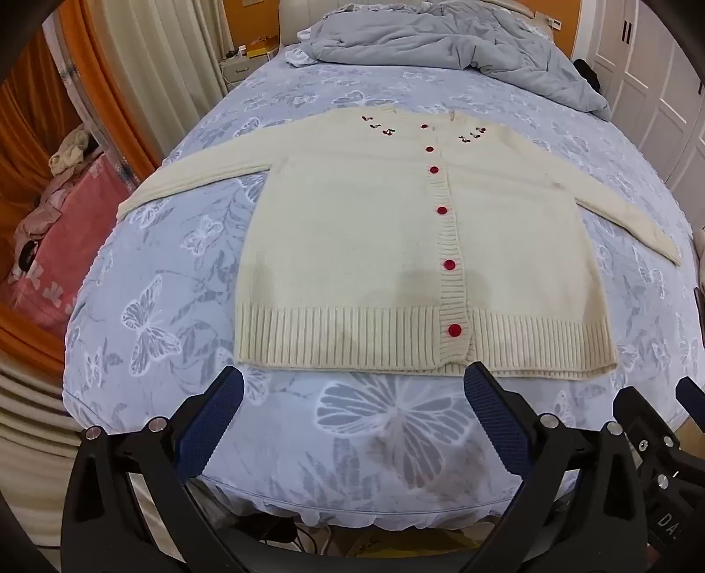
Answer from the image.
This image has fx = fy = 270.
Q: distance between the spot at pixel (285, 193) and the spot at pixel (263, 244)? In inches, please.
3.6 in
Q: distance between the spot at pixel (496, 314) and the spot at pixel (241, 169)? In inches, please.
17.4 in
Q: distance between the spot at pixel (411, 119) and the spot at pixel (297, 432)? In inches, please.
22.5 in
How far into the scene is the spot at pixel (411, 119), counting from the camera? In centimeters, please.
47.7 cm
